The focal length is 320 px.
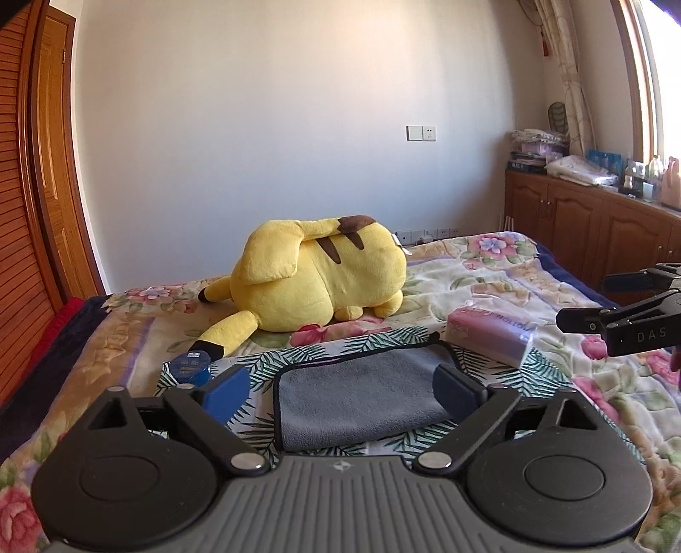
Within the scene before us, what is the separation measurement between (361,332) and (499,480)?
23.46 inches

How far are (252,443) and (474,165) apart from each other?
184.2 cm

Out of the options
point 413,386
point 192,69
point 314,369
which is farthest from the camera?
point 192,69

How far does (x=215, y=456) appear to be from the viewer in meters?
0.061

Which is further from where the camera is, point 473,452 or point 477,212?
point 477,212

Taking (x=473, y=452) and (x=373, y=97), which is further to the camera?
(x=373, y=97)

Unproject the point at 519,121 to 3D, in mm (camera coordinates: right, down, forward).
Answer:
(1115, -1102, 1565)

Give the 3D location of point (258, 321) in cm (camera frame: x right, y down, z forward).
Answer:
(-17.1, 5.4, 62.3)

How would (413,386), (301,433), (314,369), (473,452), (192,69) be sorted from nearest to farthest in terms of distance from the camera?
(473,452)
(301,433)
(413,386)
(314,369)
(192,69)

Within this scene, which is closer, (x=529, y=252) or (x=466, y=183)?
(x=529, y=252)

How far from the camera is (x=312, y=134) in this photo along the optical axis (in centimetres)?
145.7

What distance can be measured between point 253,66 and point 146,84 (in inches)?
23.30

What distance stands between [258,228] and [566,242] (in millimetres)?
1501

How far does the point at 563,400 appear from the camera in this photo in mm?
76

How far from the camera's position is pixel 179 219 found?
150.2cm

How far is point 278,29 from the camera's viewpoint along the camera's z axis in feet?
3.829

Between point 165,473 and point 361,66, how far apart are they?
5.829ft

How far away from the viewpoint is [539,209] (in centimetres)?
148.4

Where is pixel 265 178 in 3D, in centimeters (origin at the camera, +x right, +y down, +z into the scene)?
(-40.0, -59.3, 151.2)

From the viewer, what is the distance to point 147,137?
4.165 feet

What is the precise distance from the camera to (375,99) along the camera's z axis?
142.6cm

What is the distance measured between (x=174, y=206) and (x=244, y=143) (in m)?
0.499

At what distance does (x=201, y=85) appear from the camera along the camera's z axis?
1222 mm
